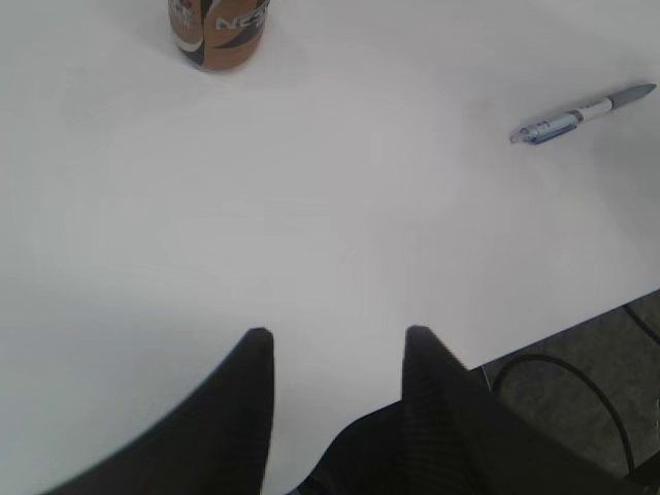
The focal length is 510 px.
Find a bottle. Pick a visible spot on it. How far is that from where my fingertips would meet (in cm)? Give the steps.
Where the fingertips would meet: at (340, 363), depth ≈ 12.0 cm
Bottle: at (219, 33), depth ≈ 28.8 cm
Forward = object depth - fingertip depth = 28.8 - 12.0 = 16.8 cm
Right of the fingertips ≈ -6.5 cm
Down from the fingertips ≈ -14.3 cm
Total distance = √(forward² + right² + down²) = √(16.8² + (-6.5)² + (-14.3)²) = 23.0 cm
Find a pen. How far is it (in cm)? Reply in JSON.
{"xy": [555, 126], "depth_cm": 38.7}
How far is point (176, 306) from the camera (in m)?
0.307
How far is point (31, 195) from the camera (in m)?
0.296
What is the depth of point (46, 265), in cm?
29.3
